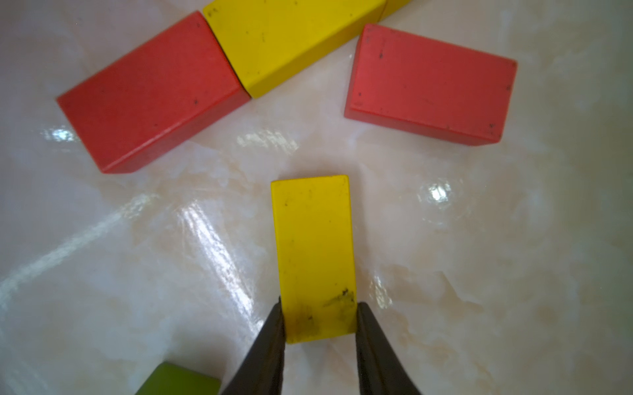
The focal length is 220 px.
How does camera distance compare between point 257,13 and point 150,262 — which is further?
point 150,262

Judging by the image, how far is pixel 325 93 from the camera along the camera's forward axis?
0.098m

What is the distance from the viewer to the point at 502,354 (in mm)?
113

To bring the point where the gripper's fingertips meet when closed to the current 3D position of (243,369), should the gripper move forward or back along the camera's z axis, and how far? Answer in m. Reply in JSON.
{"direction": "back", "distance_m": 0.032}

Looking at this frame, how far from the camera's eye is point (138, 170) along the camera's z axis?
0.097 meters

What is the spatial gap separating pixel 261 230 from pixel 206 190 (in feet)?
0.098

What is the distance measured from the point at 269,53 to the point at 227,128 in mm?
35

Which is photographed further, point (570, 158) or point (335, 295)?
point (570, 158)

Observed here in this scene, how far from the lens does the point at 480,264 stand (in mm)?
108

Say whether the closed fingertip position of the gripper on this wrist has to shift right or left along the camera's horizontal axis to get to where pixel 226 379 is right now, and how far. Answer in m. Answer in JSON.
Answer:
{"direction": "left", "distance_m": 0.045}

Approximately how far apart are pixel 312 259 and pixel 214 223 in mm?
49

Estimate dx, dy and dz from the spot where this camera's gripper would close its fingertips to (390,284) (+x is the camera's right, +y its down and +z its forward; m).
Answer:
(0.034, -0.009, 0.012)

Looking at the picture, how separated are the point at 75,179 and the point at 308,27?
0.116 m

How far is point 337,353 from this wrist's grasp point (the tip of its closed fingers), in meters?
0.028

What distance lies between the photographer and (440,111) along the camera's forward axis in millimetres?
86

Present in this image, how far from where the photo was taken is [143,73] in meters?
0.081

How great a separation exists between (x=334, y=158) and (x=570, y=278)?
0.437 feet

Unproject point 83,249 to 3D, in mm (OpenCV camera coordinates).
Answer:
(-105, 25, 99)

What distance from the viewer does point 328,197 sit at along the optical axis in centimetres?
8.3

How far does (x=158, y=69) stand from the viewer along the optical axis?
0.081 metres

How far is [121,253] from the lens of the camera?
0.100m

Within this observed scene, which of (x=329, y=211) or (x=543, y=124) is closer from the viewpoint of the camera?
(x=329, y=211)

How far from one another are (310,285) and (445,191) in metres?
0.074

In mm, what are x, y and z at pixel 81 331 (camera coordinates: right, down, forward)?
(-108, 60, 101)

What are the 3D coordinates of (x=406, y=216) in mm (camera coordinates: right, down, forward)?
(42, 11, 105)
